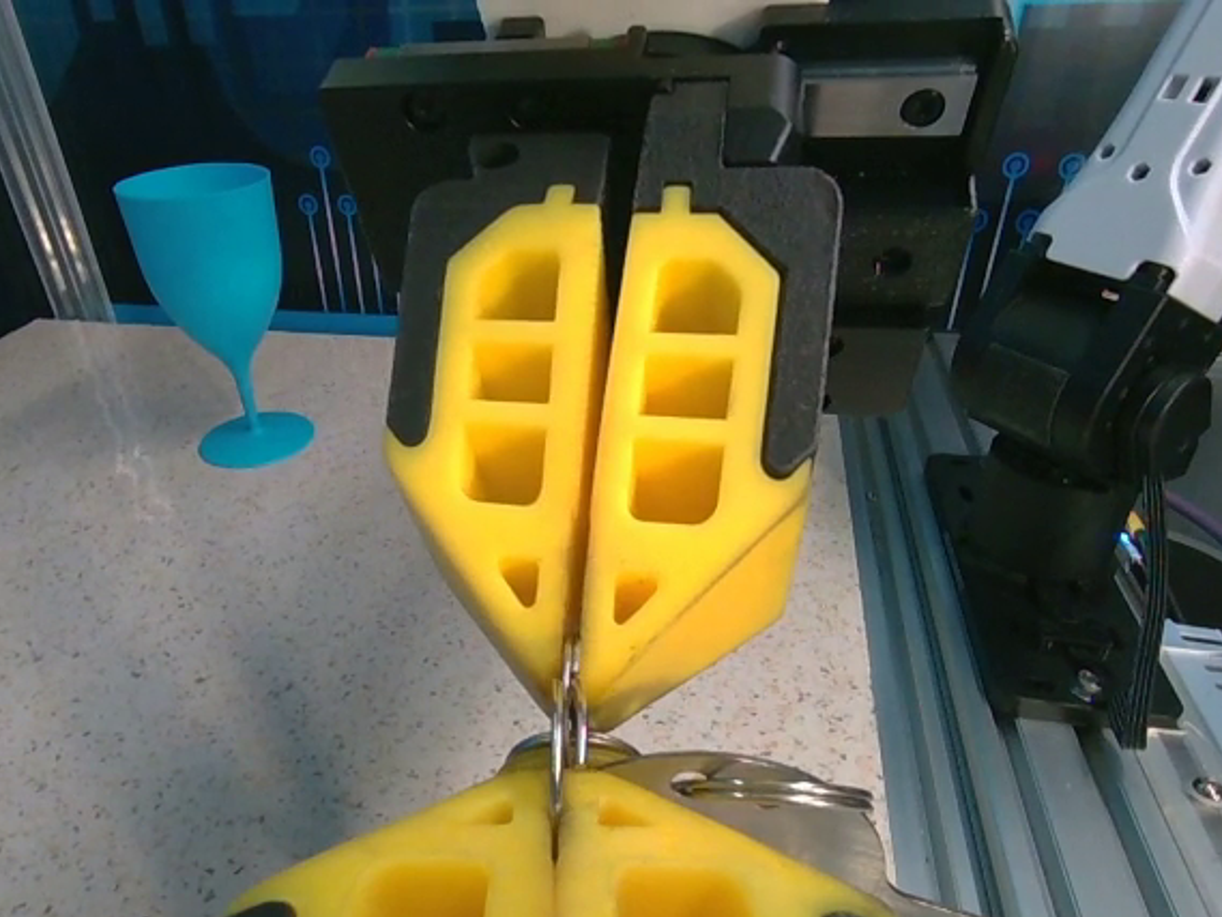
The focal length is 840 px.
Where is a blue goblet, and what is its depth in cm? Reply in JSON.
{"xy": [211, 280], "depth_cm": 45.9}
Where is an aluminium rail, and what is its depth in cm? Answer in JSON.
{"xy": [939, 673], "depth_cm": 36.1}
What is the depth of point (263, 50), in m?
0.66
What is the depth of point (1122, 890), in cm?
27.3
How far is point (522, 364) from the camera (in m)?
0.11
